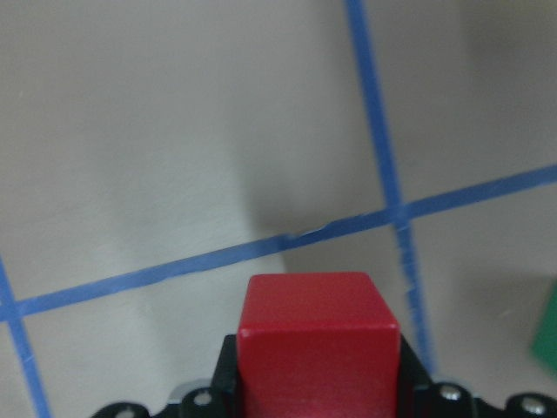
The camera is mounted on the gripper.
<question>What depth does the camera see the spot at (313, 57) at? Tell me briefly.</question>
<answer>22.2 centimetres from the camera.</answer>
<question>Is the spot at (210, 319) less than 11 centimetres away from where the picture was taken? Return a boolean.</question>
<answer>False</answer>
<question>How far is it from the spot at (7, 283) over to the spot at (419, 151)? Tell me briefly.</question>
<answer>That's roughly 25.6 centimetres.</answer>
<question>Can you tell how far the spot at (236, 91) is from the camera? Tell me briefly.</question>
<answer>I'd say 22.6 centimetres.</answer>
